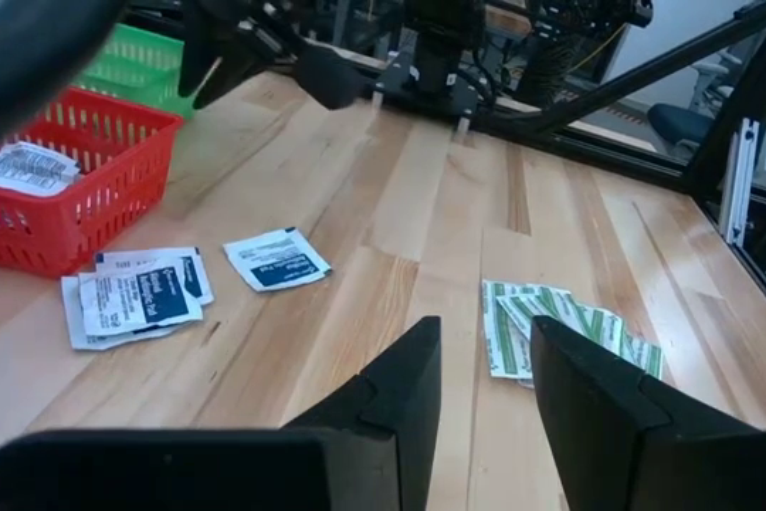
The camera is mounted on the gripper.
How much left-right adjustment before the fingers are lined up with the small white packet at (275, 260) (mm)? Use a full sentence. The horizontal offset in the image from the tool tip to the small white packet at (275, 260) is 116 millimetres to the left.
Along the hand's own axes, what displacement gets it to the red basket at (111, 134) (mm)? Use a full sentence. Getting the fingertips onto the red basket at (111, 134) requires moving 222 millimetres to the left, 32 millimetres up and 198 millimetres forward.
depth from camera for the small white packet at (275, 260)
Give it in mm. Use a full sentence. The camera is separated from the small white packet at (275, 260) by 282 millimetres.
